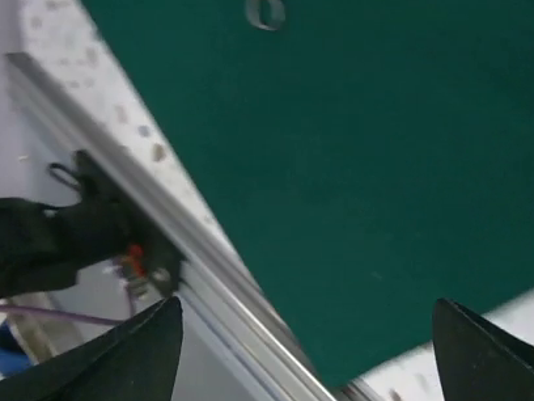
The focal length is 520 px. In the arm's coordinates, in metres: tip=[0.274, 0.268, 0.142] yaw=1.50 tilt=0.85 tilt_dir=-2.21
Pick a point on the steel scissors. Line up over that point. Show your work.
Steel scissors: at (265, 7)
Going straight down, the gripper lands at: (505, 195)
Error right in the picture ≈ -0.159 m
Error up in the picture ≈ 0.075 m
Picture right, in the arm's axes = (cos(yaw), sin(yaw)) = (cos(1.50), sin(1.50)) = (0.071, 0.997)
Picture up, in the arm's axes = (-sin(yaw), cos(yaw)) = (-0.997, 0.071)
Move = error right × picture right + error up × picture up = -0.159 × (0.071, 0.997) + 0.075 × (-0.997, 0.071) = (-0.086, -0.153) m
Goal = tip + move = (0.274, 0.268) + (-0.086, -0.153) = (0.188, 0.115) m
Distance to move = √((-0.086)² + (-0.153)²) = 0.176 m
Lined up before moving (within 0.02 m)? 0.176 ≥ 0.02, so no
